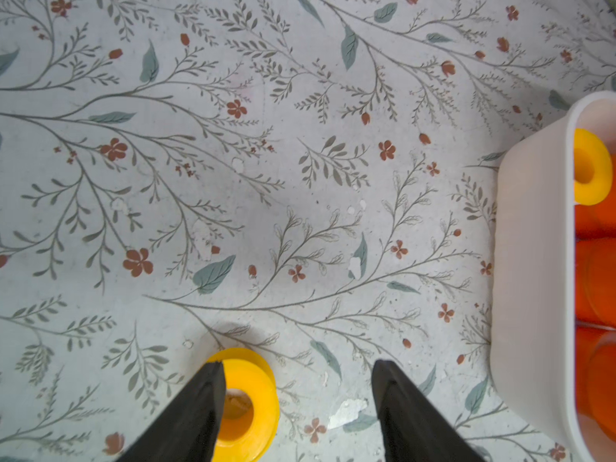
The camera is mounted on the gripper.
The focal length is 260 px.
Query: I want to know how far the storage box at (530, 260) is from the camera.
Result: 18.2 centimetres.
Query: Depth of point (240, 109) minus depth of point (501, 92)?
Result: -4.9 centimetres.
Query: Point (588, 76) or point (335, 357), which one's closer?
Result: Point (335, 357).
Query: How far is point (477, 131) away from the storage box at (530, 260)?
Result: 11.8 centimetres.
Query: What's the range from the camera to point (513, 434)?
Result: 21.0 centimetres.
